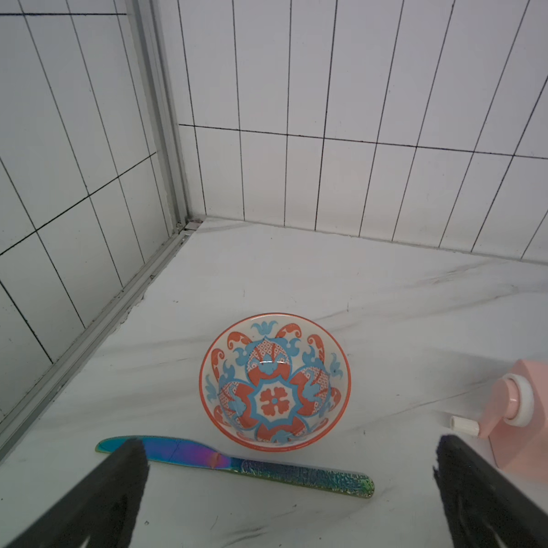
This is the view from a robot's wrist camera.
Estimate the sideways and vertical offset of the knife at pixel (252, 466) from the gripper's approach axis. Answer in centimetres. left: 1.5, then down: 14.4
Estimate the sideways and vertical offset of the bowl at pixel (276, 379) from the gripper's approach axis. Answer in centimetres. right: 0.4, then down: 11.7
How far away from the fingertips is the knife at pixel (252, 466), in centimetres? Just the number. 16.9
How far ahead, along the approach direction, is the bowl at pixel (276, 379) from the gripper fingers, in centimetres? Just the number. 14.5
